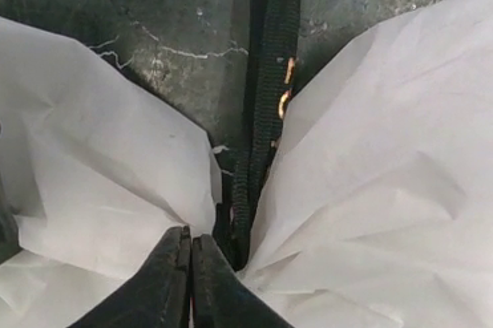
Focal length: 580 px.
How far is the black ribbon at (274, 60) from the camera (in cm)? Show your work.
Physical size ≈ 1.4 cm
Edges: (249, 58), (296, 62)
Size in the image = √((296 - 249)² + (62 - 58)²) = 47 px
Depth = focal length × physical size / size in the image = 580 × 1.4 / 47 = 17.3 cm
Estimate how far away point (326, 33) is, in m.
0.168
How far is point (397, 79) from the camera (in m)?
0.112
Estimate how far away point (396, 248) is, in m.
0.127
